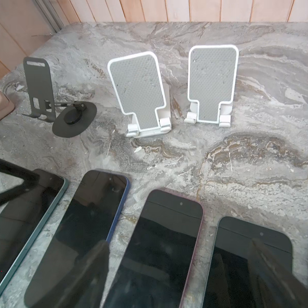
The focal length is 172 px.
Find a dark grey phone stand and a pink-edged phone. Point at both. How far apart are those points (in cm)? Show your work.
Dark grey phone stand: pixel (39, 85), depth ≈ 25.5 cm
Pink-edged phone: pixel (165, 240), depth ≈ 18.6 cm
Difference in the image plane ≈ 26.2 cm
Depth difference = 25.5 - 18.6 = 6.9 cm
Total distance = √(difference in the image plane² + depth difference²) = √(26.2² + 6.9²) = 27.1 cm
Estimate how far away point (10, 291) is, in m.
0.194
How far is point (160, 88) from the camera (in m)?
0.231
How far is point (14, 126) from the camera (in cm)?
34.5
